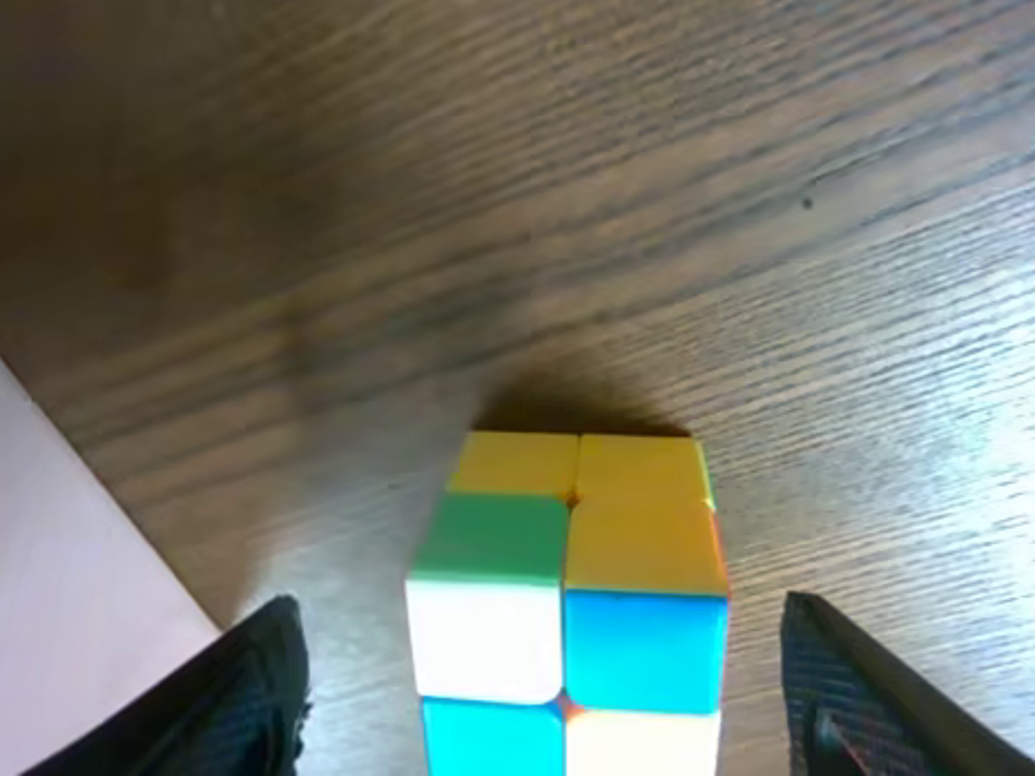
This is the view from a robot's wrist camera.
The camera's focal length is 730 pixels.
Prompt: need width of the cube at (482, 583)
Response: Approximately 1 in.

